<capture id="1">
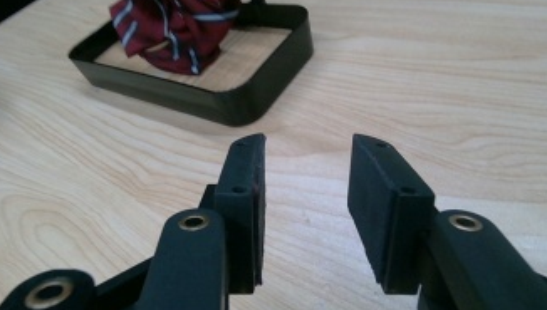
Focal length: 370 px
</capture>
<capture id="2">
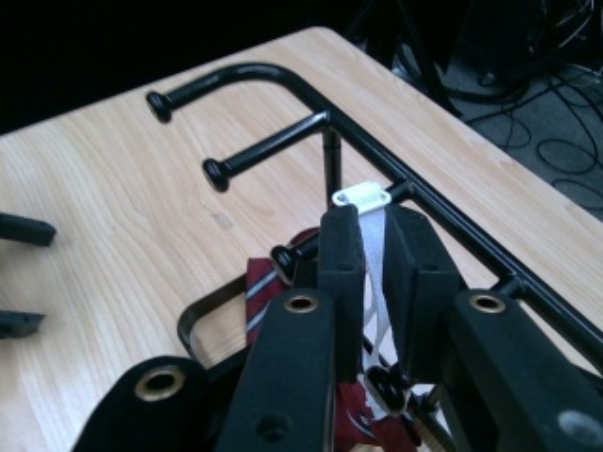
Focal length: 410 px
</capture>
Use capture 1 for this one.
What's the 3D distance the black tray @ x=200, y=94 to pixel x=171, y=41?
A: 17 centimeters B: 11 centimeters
B
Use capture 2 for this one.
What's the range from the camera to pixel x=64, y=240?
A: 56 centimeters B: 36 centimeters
B
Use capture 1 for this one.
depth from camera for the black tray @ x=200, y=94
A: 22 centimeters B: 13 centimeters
A
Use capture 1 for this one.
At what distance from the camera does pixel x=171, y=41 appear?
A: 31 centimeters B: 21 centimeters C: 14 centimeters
A
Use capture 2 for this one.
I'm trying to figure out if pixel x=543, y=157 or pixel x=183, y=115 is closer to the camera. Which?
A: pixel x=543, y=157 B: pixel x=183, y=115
B
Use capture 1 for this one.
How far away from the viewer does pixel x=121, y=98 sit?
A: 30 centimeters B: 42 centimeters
A
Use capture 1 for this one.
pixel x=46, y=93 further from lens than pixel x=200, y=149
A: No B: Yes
B
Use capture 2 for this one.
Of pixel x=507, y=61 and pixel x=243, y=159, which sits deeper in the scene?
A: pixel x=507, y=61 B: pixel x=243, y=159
A
